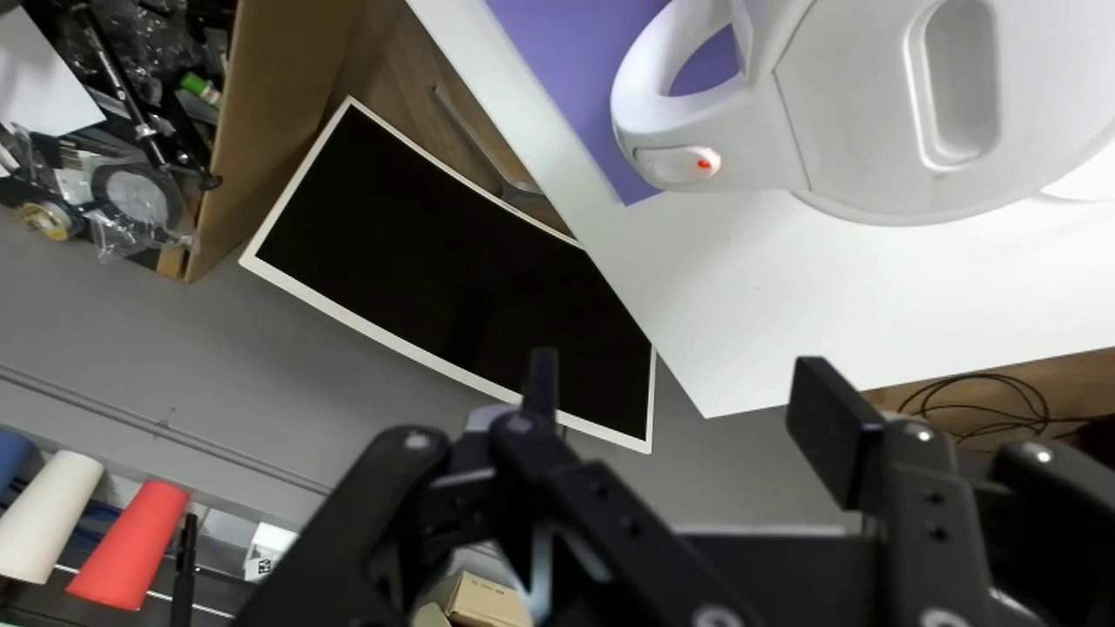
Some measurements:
Please identify which of the button and the black-screened monitor is nearest the camera.
=> button
Measure the black-screened monitor for me, longest side. Measure in centimeters. Number only.
=> 73.6
